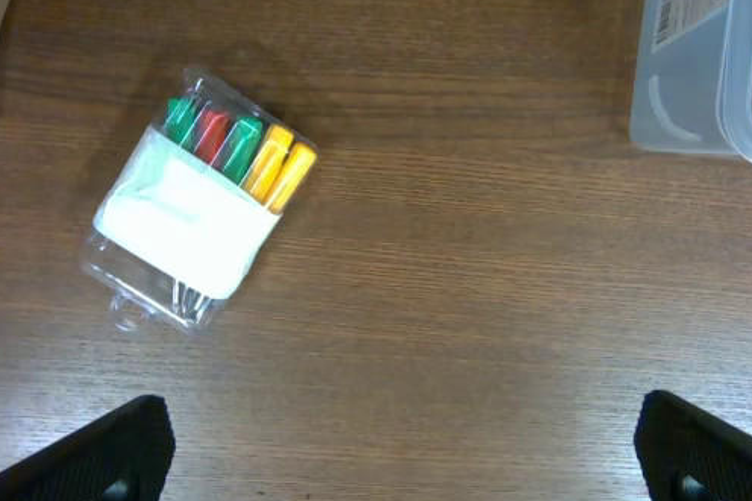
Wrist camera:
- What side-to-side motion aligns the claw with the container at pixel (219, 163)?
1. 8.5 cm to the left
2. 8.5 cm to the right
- 1
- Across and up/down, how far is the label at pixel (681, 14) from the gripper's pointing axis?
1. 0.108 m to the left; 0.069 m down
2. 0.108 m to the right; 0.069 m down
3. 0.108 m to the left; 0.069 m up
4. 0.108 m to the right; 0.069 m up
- 4
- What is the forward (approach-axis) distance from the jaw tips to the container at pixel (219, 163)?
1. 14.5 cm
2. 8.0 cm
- 1
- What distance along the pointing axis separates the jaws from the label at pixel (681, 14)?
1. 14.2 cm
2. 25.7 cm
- 1
